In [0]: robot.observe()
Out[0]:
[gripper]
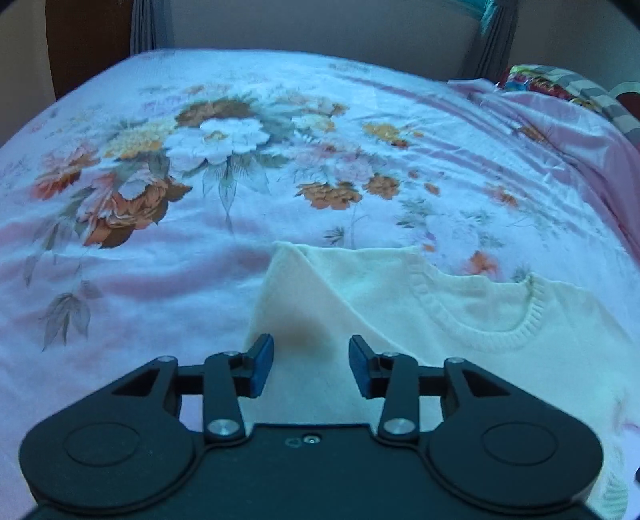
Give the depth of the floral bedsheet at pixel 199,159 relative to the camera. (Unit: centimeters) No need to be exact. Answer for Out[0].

31 cm

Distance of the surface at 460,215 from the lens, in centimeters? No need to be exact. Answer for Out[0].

31 cm

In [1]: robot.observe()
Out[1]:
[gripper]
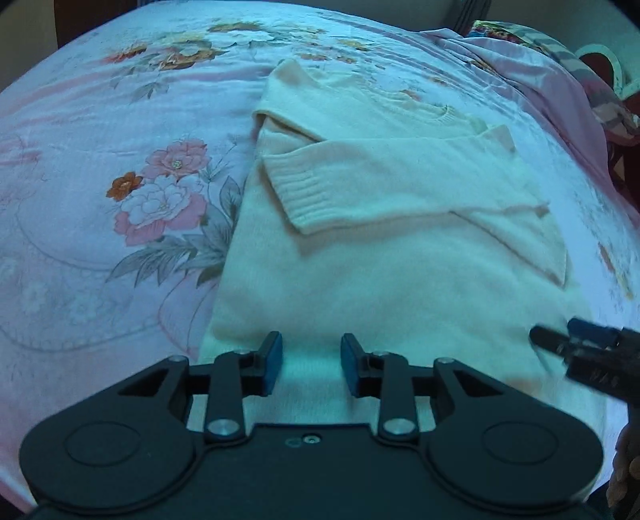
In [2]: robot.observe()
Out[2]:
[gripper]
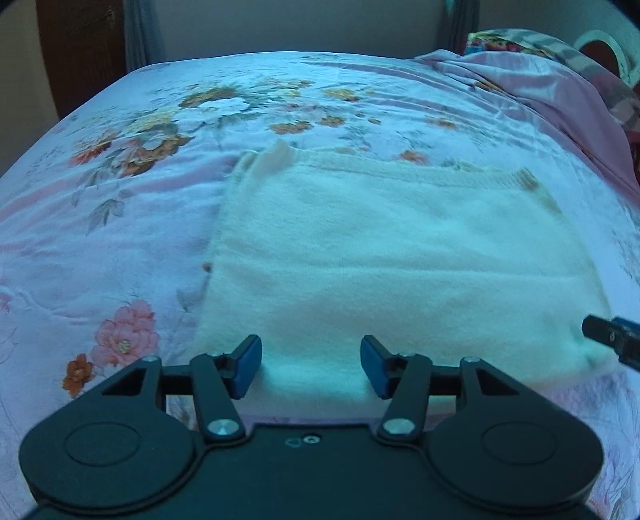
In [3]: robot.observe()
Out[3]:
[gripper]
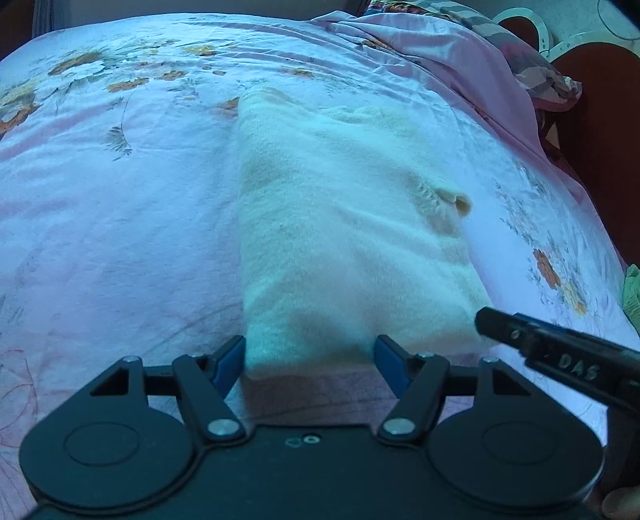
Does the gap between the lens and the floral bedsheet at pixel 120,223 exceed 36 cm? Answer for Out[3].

No

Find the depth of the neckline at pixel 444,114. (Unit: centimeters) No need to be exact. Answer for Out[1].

38 cm

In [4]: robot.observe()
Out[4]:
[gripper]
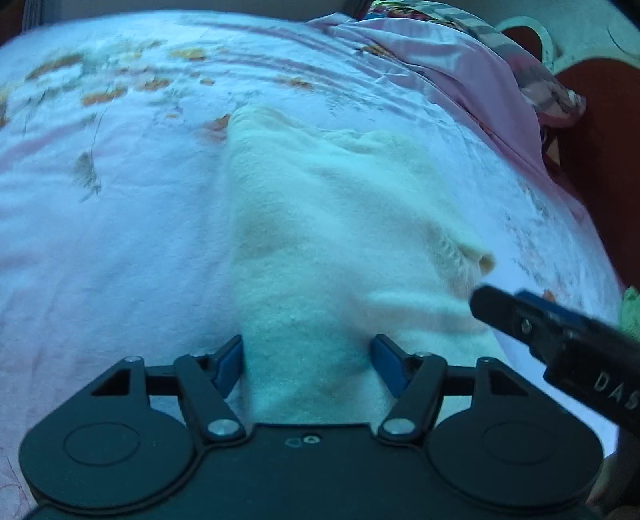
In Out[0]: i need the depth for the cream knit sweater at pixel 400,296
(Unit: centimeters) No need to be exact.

22 cm

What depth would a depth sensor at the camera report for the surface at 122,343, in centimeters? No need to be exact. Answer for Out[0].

17 cm

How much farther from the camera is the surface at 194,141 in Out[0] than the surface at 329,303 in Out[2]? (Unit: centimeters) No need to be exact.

14 cm

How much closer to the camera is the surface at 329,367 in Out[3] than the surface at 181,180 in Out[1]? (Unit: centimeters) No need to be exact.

7 cm

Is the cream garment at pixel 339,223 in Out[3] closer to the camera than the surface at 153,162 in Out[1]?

Yes

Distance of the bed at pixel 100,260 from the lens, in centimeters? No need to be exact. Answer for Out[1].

16 cm

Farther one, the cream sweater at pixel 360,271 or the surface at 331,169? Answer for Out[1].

The surface at 331,169

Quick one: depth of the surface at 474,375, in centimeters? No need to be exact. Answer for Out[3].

8 cm

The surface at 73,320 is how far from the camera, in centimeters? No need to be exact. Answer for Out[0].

17 cm

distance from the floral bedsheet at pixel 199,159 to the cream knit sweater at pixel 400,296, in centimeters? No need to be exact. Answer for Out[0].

26 cm

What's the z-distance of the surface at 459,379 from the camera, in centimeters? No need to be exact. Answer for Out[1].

9 cm

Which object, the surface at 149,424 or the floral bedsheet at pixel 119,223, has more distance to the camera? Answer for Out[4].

The floral bedsheet at pixel 119,223

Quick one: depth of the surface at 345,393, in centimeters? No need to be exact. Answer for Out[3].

16 cm

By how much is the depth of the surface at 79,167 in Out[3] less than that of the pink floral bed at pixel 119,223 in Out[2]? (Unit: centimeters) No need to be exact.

8 cm

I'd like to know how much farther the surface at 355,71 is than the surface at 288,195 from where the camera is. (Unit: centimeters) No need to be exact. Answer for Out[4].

34 cm

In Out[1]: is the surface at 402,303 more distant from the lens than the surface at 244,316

Yes

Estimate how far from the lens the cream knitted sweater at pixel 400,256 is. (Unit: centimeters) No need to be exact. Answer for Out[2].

23 cm

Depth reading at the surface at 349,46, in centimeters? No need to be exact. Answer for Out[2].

137 cm

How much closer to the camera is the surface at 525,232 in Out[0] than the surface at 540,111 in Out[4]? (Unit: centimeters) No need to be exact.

23 cm

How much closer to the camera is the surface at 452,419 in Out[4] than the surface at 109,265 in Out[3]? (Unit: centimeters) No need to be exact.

9 cm

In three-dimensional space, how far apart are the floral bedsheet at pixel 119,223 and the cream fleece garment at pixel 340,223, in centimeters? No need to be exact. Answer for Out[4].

14 cm

